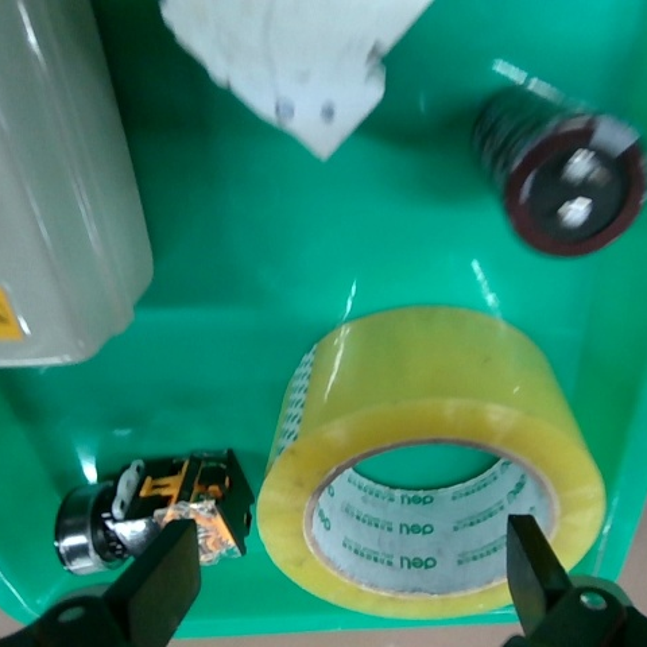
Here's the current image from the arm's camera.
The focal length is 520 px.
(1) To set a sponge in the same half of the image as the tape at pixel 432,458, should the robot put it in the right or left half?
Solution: right
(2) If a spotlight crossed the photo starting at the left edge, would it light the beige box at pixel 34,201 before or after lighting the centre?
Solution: before
